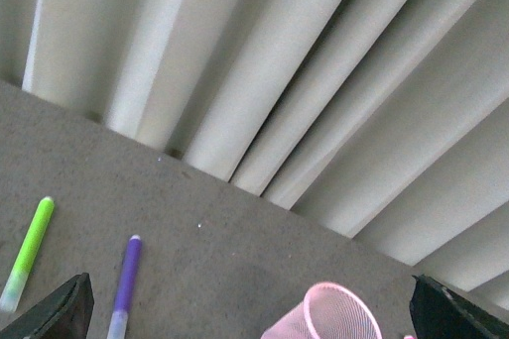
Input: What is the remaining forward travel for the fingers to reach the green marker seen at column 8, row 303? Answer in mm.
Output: 179 millimetres in the pointing direction.
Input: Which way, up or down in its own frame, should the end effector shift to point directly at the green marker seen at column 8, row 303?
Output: Shift down.
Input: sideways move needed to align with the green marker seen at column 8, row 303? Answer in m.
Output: Probably 0.19 metres left.
